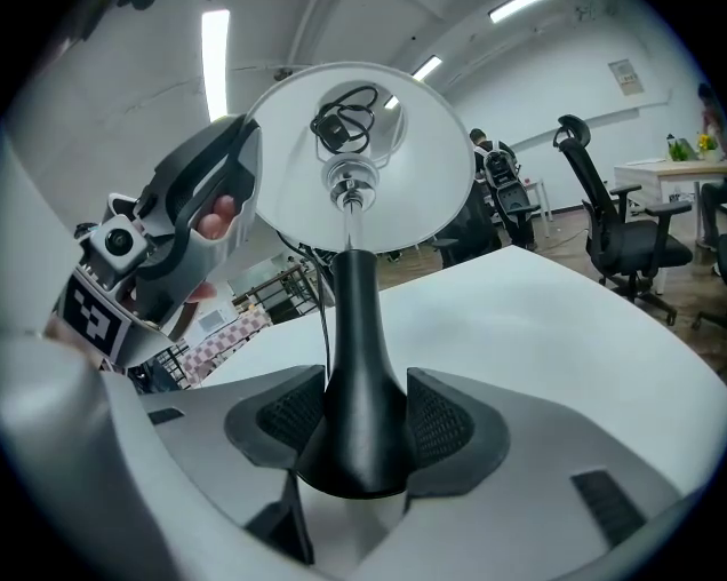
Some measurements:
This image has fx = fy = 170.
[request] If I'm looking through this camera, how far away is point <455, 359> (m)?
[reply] 0.167m
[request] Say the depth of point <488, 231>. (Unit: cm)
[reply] 98.7cm
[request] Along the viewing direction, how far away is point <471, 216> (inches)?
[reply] 39.1in
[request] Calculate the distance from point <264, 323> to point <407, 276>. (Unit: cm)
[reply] 236.4cm
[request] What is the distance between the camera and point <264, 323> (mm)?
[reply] 1600mm
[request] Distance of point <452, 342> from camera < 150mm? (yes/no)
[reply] no
